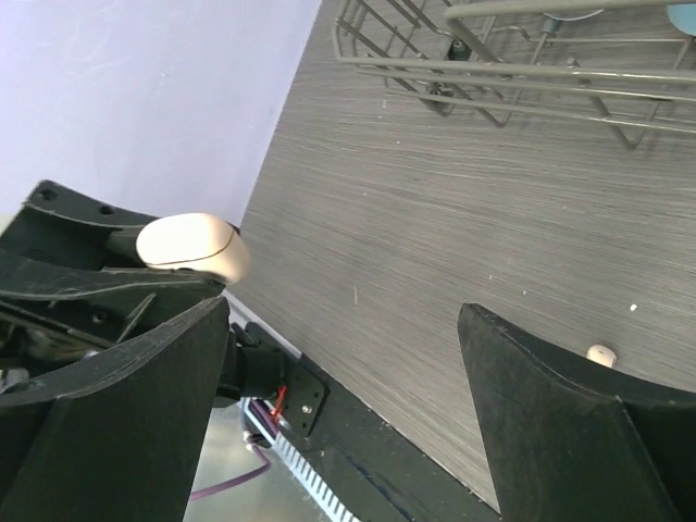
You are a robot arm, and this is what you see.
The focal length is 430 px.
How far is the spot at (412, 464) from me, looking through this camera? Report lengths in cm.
39.9 centimetres

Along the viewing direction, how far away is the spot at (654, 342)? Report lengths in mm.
290 millimetres

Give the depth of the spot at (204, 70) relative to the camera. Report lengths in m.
0.693 metres

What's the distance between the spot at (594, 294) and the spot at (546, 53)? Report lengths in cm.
22.5 centimetres

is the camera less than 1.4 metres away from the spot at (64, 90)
yes

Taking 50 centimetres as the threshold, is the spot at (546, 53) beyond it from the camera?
no

